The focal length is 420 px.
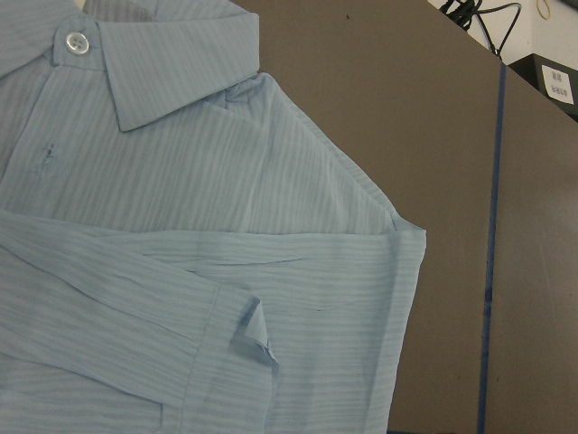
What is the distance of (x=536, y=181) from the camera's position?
48.5 cm

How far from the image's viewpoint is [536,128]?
506mm

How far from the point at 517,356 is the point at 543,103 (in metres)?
0.317

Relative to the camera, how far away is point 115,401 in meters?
0.214

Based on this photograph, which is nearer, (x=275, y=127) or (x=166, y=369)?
(x=166, y=369)

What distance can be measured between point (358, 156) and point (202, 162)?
13.4cm

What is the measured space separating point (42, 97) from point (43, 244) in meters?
0.078

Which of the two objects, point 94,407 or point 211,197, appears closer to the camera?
point 94,407

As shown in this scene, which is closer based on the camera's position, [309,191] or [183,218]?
[183,218]

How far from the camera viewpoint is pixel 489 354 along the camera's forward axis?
0.388 metres

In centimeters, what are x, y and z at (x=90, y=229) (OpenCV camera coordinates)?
(-10.5, 0.5, 22.3)

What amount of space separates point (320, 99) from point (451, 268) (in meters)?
0.191

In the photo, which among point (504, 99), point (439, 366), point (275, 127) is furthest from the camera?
point (504, 99)

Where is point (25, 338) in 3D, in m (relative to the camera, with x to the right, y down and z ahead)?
(-0.125, 0.056, 0.199)

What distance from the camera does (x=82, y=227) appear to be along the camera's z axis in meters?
0.221

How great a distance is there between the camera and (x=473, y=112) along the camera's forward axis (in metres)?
0.439

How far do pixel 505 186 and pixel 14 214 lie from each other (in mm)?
439

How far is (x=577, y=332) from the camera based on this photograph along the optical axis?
479 millimetres

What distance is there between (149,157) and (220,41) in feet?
0.312

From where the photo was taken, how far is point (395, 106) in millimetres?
374

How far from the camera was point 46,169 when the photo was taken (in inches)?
8.52

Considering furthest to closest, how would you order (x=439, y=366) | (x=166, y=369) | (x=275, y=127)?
1. (x=439, y=366)
2. (x=275, y=127)
3. (x=166, y=369)

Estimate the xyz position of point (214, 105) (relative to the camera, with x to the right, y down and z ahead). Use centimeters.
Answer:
(-4.9, -7.4, 27.3)
